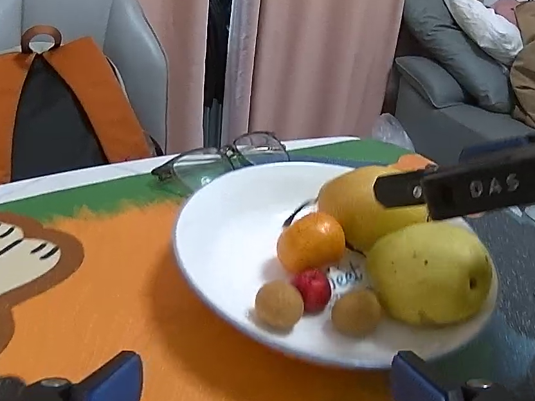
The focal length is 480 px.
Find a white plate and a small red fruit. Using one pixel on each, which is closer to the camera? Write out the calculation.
White plate: pixel (222, 228), depth ~ 30.9 cm
Small red fruit: pixel (314, 289), depth ~ 27.2 cm
Depths: 27.2 < 30.9
Closer to the camera: small red fruit
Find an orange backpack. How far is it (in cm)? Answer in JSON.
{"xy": [29, 125], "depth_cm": 56.1}
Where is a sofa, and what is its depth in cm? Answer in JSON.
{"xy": [499, 93], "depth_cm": 176.5}
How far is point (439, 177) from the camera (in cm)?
18.4
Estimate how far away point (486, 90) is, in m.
1.769
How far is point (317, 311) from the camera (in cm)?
27.5
